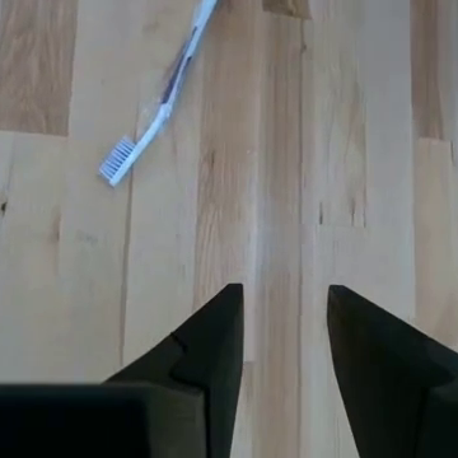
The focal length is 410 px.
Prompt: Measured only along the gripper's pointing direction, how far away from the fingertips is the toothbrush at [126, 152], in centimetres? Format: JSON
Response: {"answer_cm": 17.6}

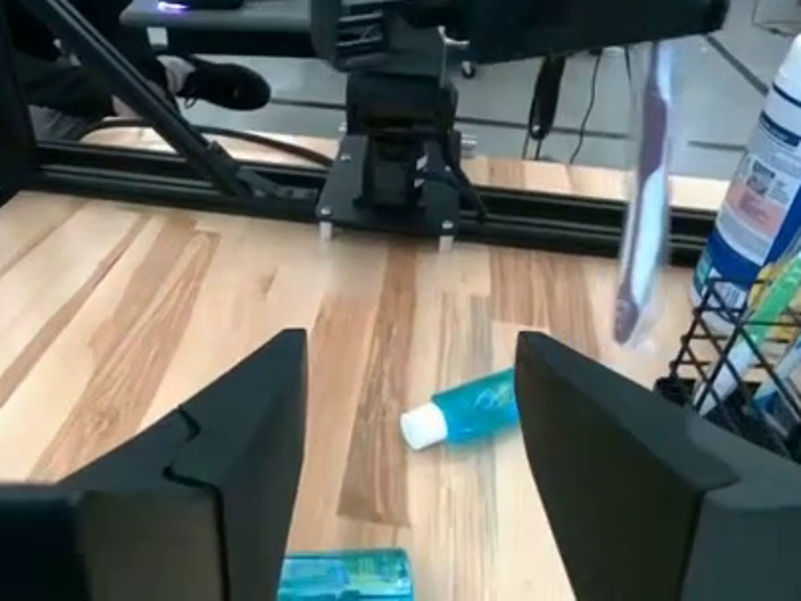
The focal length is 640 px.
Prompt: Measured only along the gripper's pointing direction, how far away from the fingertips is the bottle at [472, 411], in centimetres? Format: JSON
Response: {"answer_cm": 23.8}

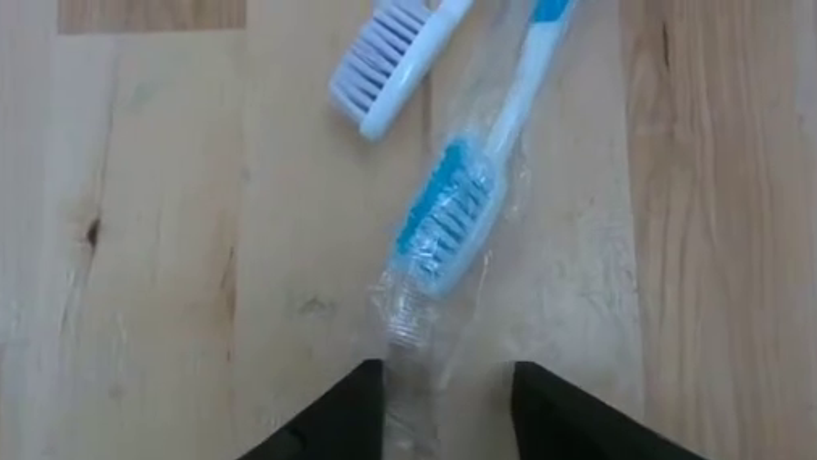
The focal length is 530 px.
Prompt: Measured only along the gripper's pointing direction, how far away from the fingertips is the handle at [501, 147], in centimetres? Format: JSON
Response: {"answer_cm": 2.4}

